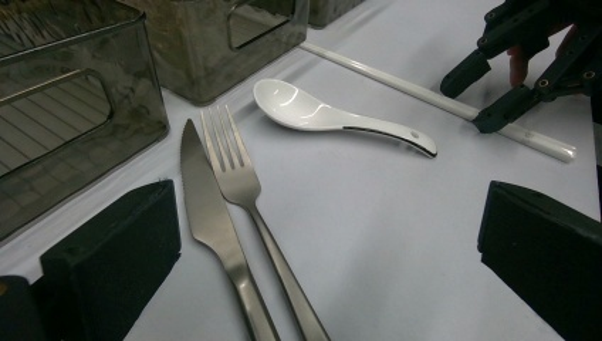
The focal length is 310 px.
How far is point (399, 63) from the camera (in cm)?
30.4
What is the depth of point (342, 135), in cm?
22.5
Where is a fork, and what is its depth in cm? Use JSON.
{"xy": [234, 171], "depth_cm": 19.0}
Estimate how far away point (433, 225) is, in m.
0.180
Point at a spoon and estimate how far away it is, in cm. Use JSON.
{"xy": [291, 107], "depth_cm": 22.5}
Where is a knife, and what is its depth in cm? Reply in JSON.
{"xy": [212, 228], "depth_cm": 16.1}
